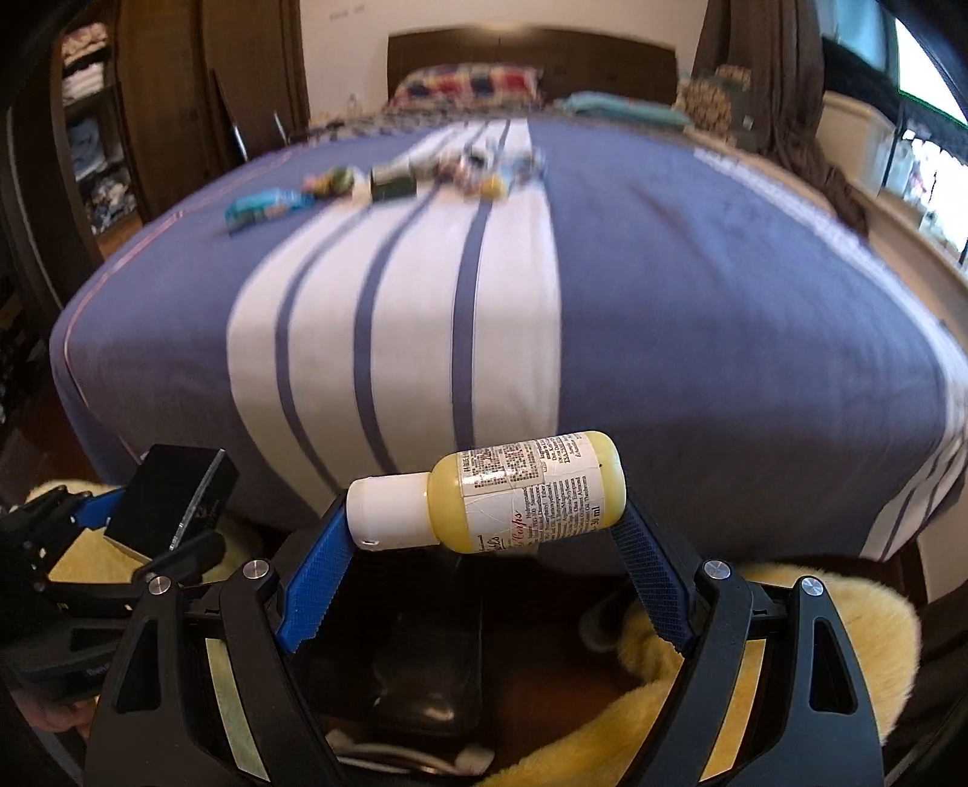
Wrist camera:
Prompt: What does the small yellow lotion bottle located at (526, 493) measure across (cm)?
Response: 2.9 centimetres wide.

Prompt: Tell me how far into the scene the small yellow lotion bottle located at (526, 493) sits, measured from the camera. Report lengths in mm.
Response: 94 millimetres from the camera.

